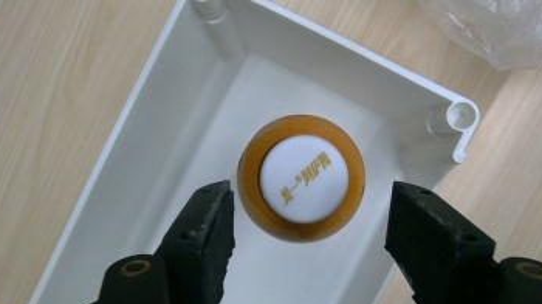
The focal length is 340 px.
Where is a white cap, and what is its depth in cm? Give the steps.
Position in the image: (302, 174)
Edges: (260, 179), (347, 179)
Apparent size = 347 - 260 = 87 px
True size ≈ 2.9 cm
Depth = focal length × true size / apparent size = 340 × 2.9 / 87 = 11.3 cm
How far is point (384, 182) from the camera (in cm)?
27.6
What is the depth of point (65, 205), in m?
0.292
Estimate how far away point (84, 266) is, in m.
0.238
